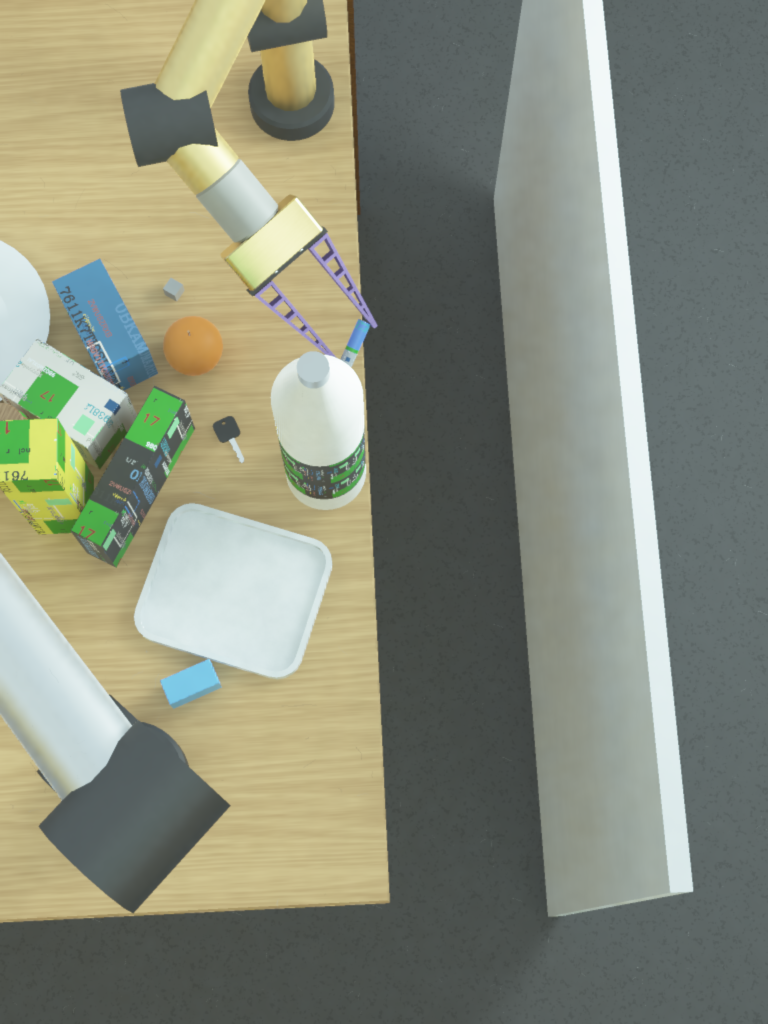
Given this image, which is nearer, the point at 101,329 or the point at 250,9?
the point at 250,9

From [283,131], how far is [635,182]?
1.07 metres

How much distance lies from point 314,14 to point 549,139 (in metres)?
0.42

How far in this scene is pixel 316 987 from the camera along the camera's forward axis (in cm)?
227.7

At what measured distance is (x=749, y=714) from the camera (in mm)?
2391

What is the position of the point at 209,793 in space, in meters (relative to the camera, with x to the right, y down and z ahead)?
(-0.118, 0.190, 1.016)

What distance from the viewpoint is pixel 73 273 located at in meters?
1.65

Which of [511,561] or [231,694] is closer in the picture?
[231,694]

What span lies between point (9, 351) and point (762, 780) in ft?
4.45

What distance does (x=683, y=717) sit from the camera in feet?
7.84

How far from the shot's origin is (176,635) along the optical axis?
5.266ft

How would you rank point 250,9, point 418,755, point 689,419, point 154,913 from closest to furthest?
point 250,9 < point 154,913 < point 418,755 < point 689,419

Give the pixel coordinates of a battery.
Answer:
[355, 342]

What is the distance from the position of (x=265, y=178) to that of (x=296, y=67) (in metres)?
0.15

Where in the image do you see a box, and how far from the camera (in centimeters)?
(134, 477), 156.1 centimeters

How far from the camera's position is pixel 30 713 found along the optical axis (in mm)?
1046

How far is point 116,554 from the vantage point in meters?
1.60

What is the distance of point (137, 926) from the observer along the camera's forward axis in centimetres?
230.1

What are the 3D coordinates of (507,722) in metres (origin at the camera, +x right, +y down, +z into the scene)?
(0.196, 0.334, 2.388)
